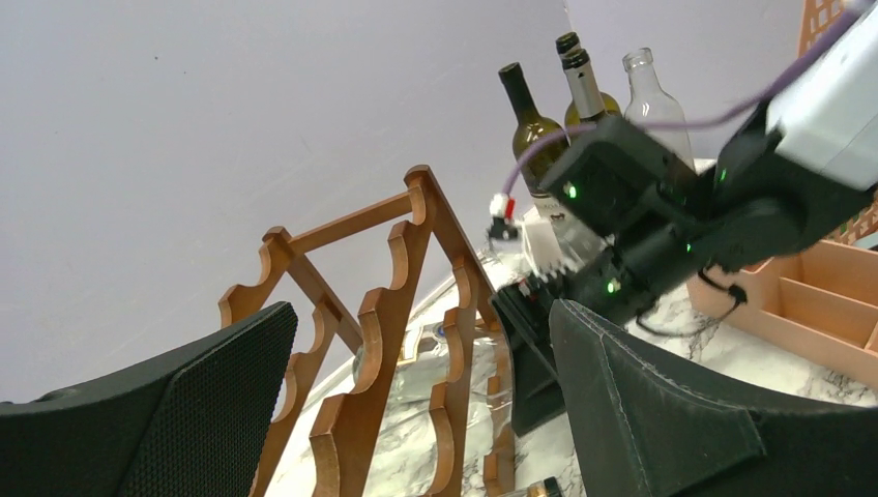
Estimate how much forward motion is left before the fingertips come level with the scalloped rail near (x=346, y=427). 0.007 metres
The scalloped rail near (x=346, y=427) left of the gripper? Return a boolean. true
